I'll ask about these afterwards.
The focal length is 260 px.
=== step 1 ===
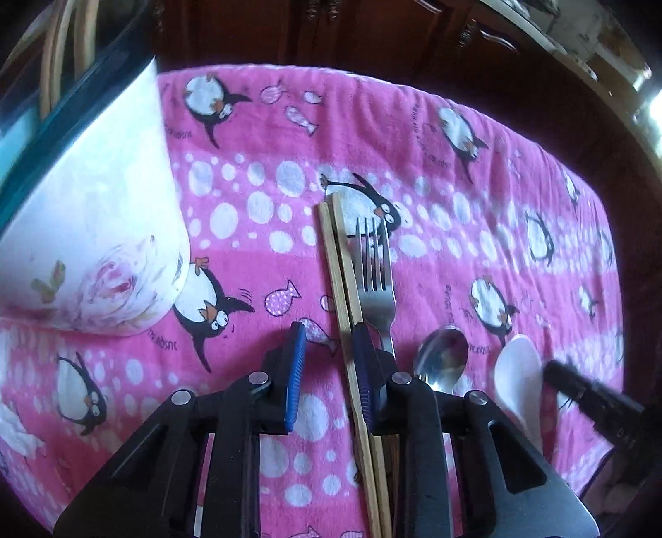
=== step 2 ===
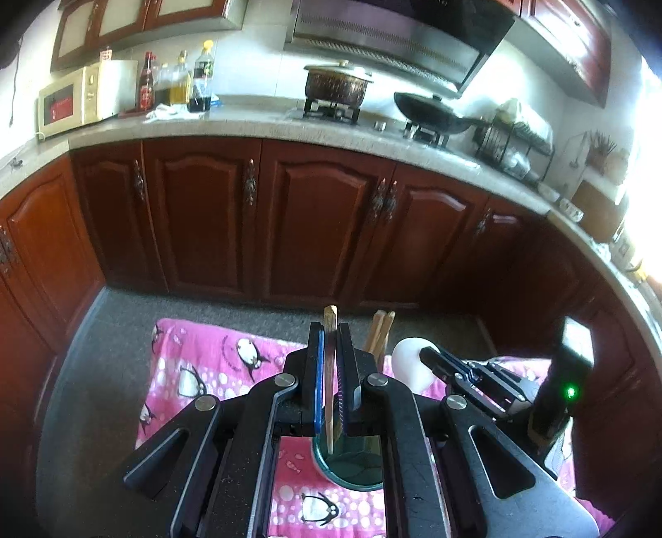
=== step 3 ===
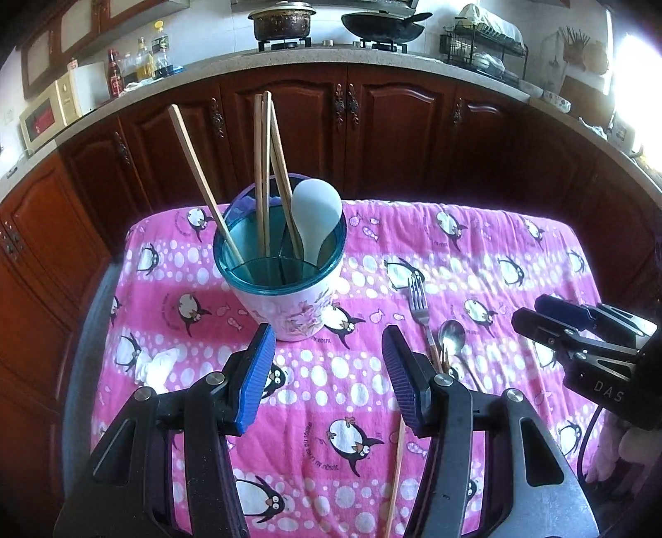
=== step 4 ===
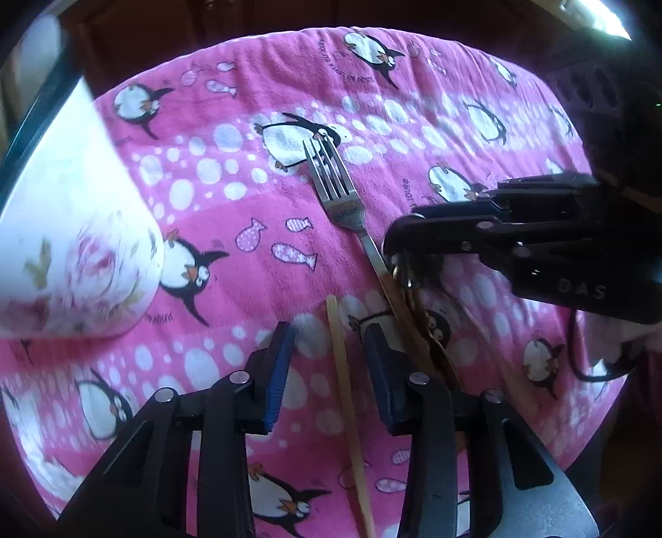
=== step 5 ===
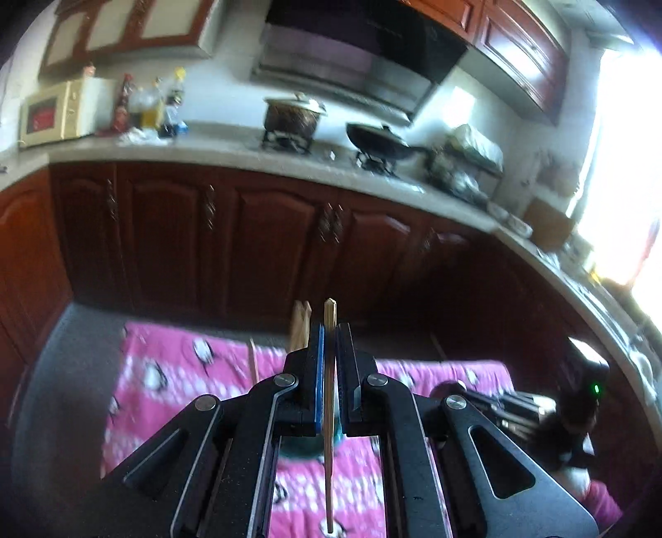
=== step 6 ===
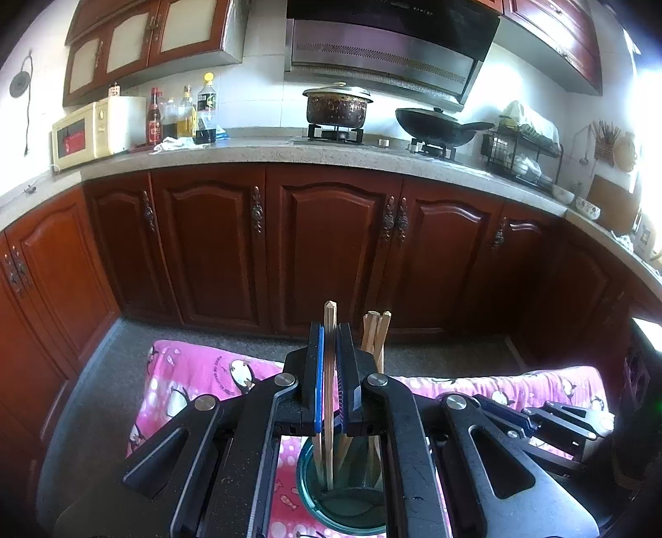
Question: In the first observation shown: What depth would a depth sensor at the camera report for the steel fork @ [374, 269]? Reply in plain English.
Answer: I'd estimate 14.9 cm.

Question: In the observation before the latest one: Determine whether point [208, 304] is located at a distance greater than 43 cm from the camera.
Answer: yes

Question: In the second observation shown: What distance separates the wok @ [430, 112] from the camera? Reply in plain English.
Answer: 73.9 cm.

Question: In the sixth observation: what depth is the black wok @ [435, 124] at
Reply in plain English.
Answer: I'd say 74.4 cm.

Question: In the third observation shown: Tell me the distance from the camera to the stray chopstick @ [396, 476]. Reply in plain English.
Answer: I'd say 17.6 cm.

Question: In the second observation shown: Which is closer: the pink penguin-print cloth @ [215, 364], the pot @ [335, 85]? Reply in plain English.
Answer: Closer: the pink penguin-print cloth

